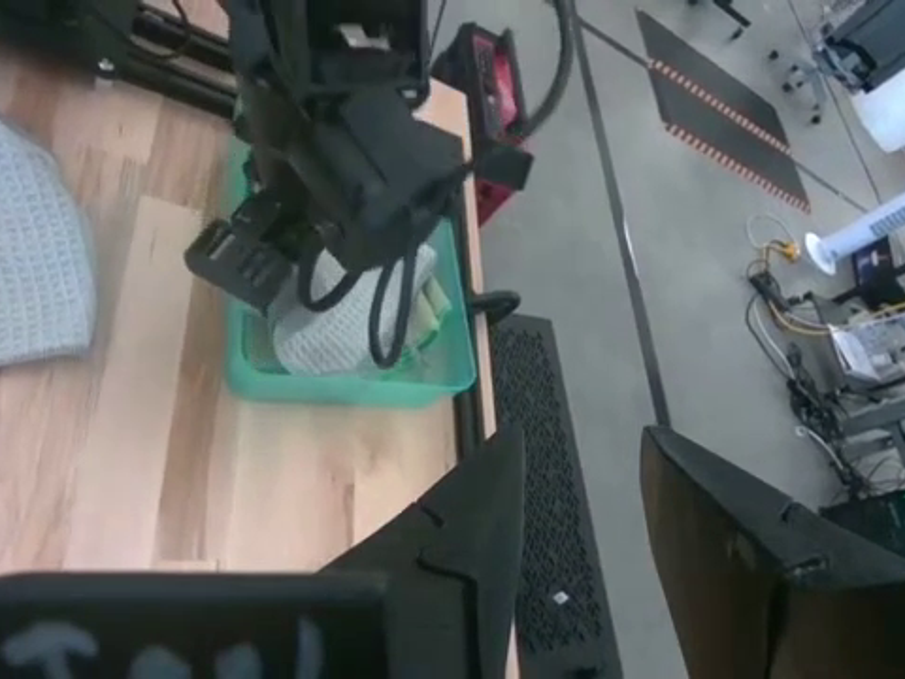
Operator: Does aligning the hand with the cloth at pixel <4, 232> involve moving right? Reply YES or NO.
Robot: NO
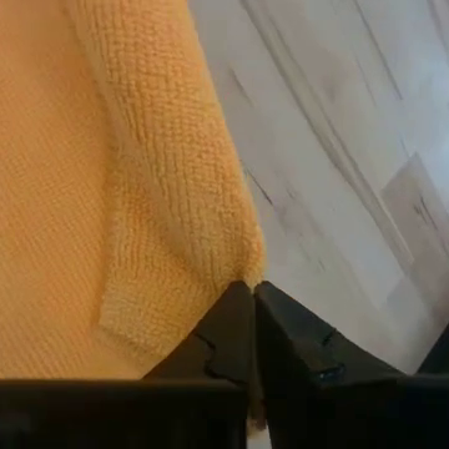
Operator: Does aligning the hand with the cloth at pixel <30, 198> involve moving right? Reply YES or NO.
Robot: NO
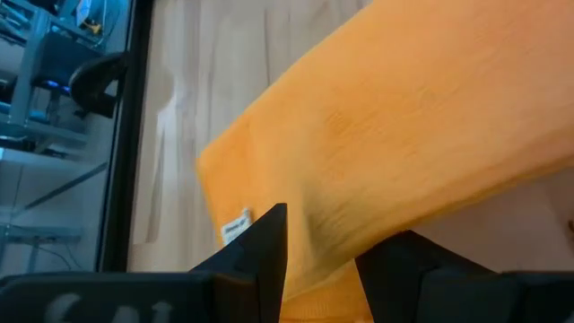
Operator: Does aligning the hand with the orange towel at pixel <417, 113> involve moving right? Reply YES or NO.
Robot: YES
